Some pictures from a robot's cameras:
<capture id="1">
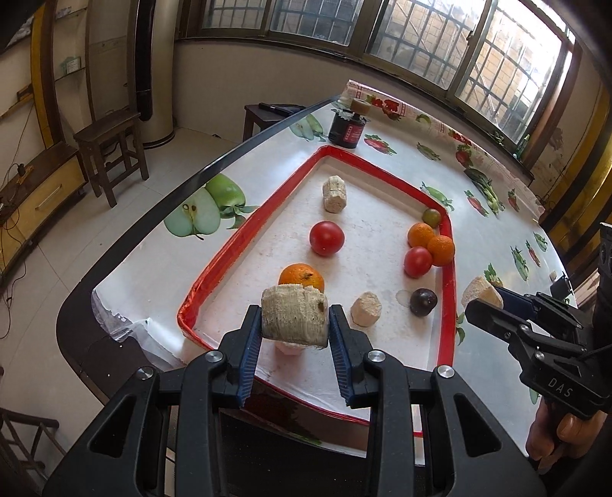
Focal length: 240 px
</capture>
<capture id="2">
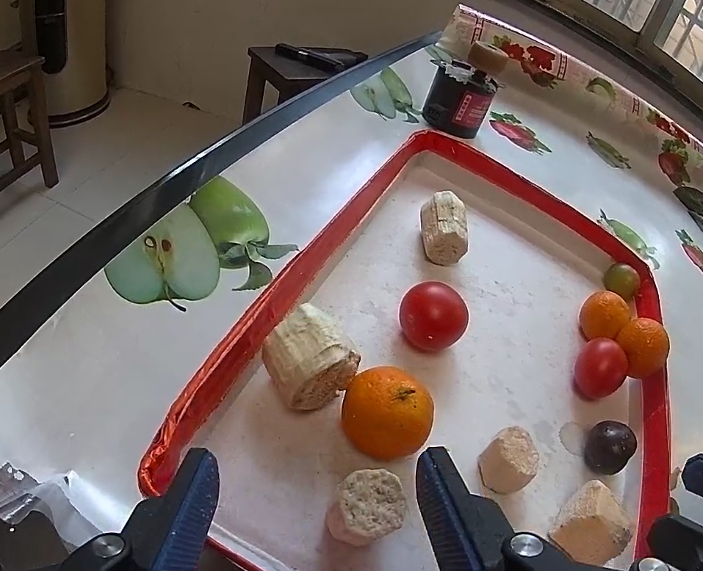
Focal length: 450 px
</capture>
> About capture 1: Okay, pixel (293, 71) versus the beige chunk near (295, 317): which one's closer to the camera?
The beige chunk near (295, 317).
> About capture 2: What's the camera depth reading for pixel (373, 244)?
About 25.5 centimeters.
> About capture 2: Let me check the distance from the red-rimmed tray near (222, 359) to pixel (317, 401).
About 4.3 centimeters.
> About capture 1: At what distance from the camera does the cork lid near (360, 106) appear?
About 33.3 centimeters.
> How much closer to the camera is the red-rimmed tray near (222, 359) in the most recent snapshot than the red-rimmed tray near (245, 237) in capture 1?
4.3 centimeters.
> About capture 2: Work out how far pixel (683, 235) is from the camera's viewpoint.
About 45.8 centimeters.
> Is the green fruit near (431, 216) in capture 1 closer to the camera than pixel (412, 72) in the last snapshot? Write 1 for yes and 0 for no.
1
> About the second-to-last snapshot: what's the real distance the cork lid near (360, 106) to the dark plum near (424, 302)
About 32.3 centimeters.
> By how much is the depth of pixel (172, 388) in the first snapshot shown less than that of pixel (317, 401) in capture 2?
10.5 centimeters.
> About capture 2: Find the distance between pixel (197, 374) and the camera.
About 14.1 centimeters.
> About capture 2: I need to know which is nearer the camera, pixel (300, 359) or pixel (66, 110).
Pixel (300, 359).
